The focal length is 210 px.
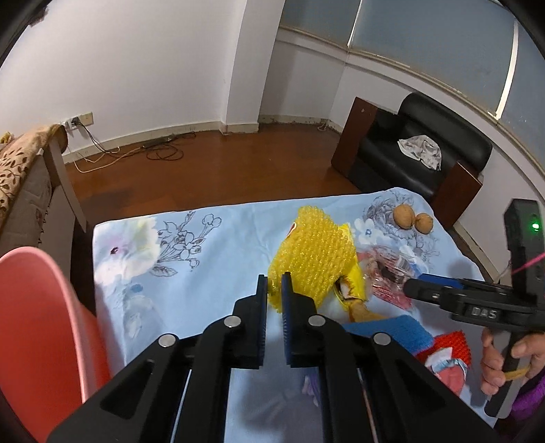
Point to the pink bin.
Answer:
[35,329]

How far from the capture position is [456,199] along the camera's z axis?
29.23 inches

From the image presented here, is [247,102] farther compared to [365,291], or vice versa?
[247,102]

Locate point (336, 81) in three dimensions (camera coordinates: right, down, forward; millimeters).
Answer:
(688, -1521, 1870)

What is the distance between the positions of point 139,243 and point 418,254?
35.3 centimetres

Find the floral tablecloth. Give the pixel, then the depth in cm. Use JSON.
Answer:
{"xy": [211, 271], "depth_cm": 18.0}

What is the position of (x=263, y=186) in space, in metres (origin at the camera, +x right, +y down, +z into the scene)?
(-0.047, -0.190, 1.161)

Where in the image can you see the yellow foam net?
(313, 262)

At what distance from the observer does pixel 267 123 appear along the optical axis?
187.7cm

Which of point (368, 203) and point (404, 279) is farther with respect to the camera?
point (368, 203)

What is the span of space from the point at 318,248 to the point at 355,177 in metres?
1.28

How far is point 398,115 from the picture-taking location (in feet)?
3.75

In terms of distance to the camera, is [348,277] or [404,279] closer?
[348,277]

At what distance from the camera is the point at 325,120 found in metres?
2.23

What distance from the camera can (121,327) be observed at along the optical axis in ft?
0.38

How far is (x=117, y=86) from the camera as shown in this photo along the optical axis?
2.893 feet

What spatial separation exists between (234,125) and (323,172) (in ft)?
2.52

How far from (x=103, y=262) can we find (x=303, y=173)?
1310mm

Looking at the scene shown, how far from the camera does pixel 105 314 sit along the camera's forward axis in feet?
0.39

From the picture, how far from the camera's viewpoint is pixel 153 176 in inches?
40.66
